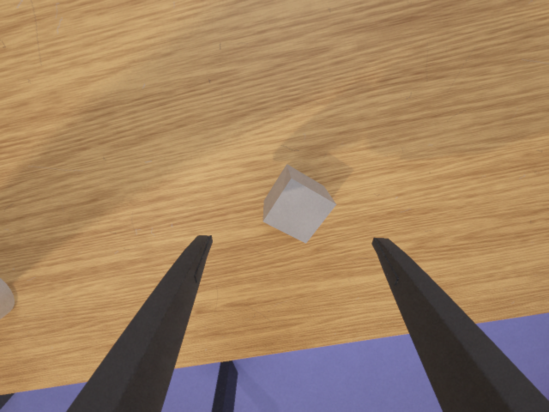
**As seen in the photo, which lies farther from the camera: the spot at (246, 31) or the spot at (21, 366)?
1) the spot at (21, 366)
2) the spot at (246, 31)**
1

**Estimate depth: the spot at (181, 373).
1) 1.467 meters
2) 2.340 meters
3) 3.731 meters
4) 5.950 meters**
1

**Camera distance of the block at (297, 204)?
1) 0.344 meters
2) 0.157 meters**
2

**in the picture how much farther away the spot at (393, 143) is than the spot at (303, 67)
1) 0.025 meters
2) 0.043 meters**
1

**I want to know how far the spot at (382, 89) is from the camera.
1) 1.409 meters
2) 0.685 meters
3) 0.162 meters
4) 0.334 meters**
3

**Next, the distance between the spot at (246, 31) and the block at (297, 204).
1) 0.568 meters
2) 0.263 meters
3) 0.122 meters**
3

